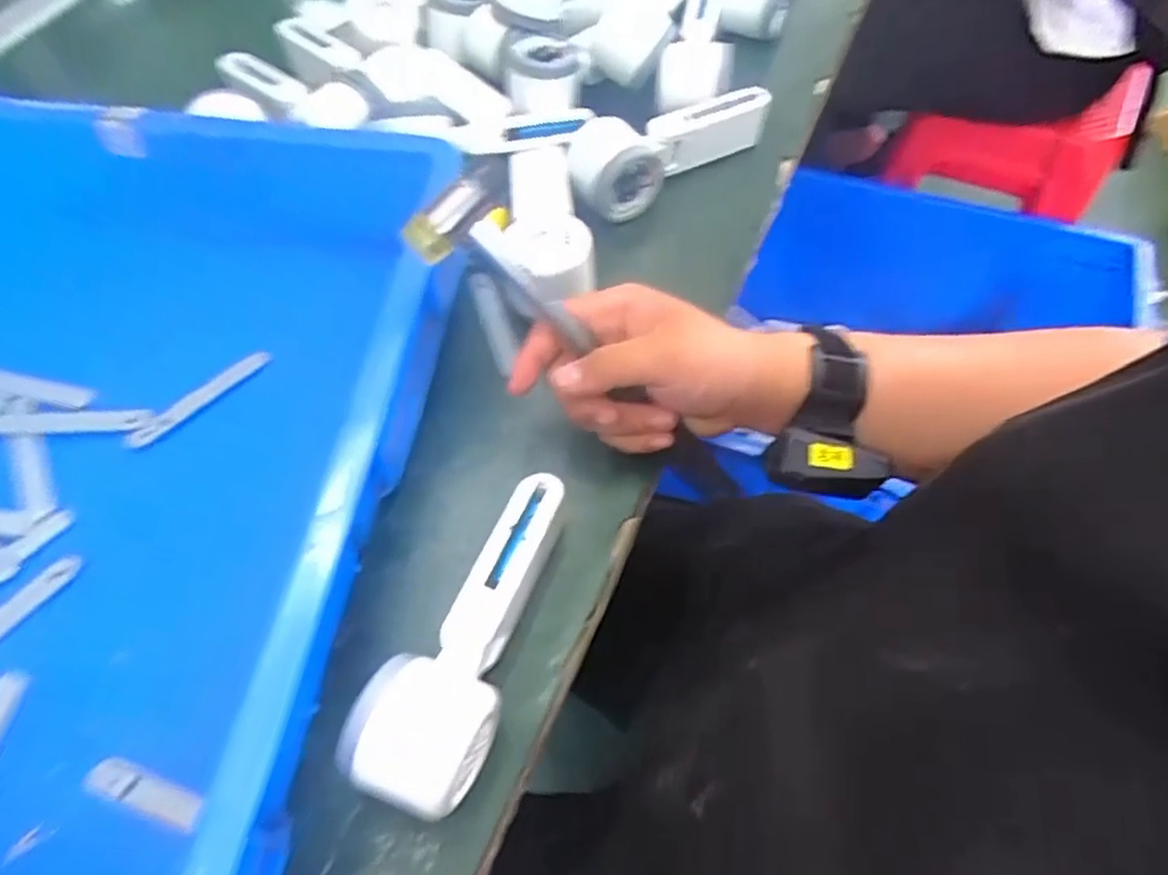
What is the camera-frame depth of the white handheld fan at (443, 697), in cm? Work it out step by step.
Edge pixels: (550, 473), (383, 802)
True size across the view ≈ 19.0 cm
Size in pixels = √((550 − 383)² + (802 − 473)²) = 369 px
Focal length ≈ 690 px
Distance = focal length × true size ÷ size in pixels = 690 × 19.0 ÷ 369 = 35.5 cm
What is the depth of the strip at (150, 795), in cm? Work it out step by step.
Edge pixels: (90, 770), (198, 817)
True size across the view ≈ 5.7 cm
Size in pixels = √((198 − 90)² + (817 − 770)²) = 118 px
Distance = focal length × true size ÷ size in pixels = 690 × 5.7 ÷ 118 = 33.3 cm
